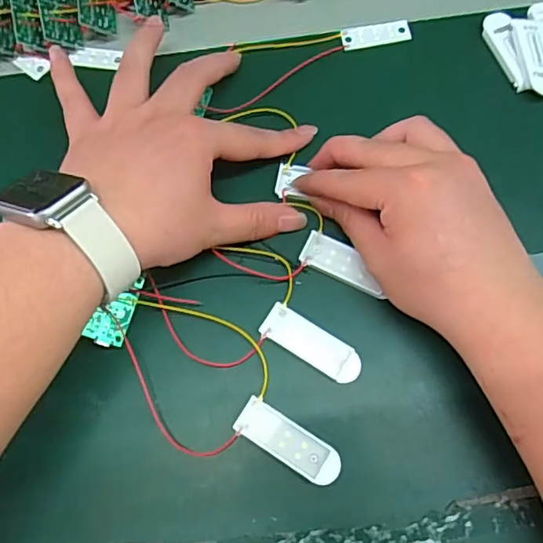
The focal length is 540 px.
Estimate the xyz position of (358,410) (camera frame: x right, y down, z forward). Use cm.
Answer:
(4.7, 7.5, 29.2)

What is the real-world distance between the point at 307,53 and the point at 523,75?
0.14 metres

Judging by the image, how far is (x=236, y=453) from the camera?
0.28 meters

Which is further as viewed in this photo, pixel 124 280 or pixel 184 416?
pixel 184 416

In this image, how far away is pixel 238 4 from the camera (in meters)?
0.38

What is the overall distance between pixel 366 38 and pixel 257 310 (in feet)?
0.67

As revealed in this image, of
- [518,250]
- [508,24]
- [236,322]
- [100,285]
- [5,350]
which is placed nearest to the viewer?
[5,350]

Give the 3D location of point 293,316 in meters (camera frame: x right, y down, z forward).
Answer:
(0.012, 0.025, 0.305)

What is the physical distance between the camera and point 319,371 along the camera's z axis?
0.973 feet

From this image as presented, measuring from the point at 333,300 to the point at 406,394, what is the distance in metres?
0.07

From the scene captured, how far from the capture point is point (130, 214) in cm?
25.1

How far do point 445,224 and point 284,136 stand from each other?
121 millimetres

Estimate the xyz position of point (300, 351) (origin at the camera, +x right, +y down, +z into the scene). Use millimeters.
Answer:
(16, 44, 299)

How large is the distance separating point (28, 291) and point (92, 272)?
0.093ft

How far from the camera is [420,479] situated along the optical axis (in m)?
0.28

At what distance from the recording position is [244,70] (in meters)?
0.36

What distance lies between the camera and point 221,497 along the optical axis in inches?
11.04

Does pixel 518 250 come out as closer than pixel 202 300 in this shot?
Yes

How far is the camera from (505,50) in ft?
1.16

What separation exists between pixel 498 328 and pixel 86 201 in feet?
0.64

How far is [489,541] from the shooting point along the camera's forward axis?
271 millimetres

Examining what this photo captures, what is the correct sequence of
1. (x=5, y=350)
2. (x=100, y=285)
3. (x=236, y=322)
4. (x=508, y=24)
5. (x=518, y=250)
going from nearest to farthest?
(x=5, y=350) → (x=100, y=285) → (x=518, y=250) → (x=236, y=322) → (x=508, y=24)

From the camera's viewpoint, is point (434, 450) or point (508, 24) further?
point (508, 24)
